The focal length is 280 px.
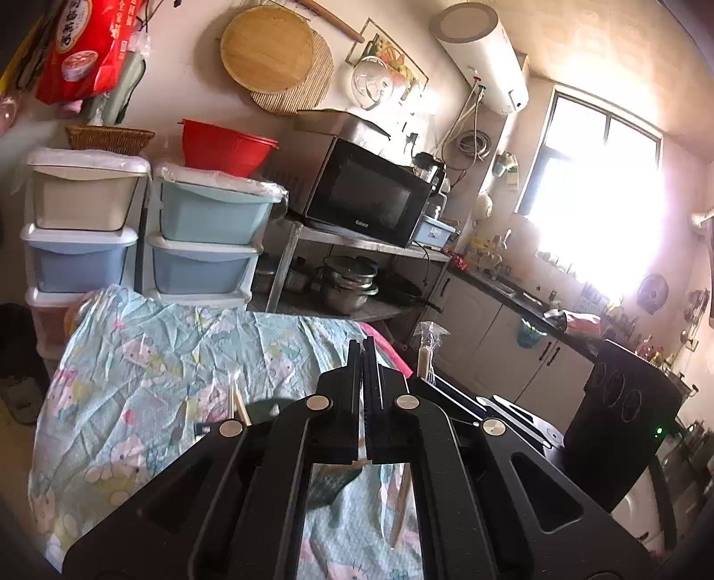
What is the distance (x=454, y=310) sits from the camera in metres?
1.65

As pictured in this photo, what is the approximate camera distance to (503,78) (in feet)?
3.77

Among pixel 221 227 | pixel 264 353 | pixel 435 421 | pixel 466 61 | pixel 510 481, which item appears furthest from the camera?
pixel 466 61

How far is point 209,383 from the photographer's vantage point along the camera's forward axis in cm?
40.1

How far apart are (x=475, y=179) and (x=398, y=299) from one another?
3.452 ft

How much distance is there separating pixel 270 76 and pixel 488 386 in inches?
75.97

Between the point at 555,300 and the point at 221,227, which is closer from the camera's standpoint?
the point at 221,227

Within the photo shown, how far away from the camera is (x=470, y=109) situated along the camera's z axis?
1.40 metres

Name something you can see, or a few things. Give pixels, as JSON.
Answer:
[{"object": "sink counter", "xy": [512, 290]}, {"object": "window", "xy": [593, 178]}]

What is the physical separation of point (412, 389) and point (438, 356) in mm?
1712

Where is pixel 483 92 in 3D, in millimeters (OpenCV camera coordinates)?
(833, -1259, 1340)

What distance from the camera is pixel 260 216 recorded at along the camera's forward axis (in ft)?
2.27

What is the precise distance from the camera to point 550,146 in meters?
1.72

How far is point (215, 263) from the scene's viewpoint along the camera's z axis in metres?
0.66

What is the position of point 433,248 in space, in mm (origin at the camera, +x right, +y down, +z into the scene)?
(449, -210, 1559)

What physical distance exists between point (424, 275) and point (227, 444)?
1.75 m

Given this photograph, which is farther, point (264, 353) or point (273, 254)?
point (273, 254)

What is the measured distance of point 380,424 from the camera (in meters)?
0.07
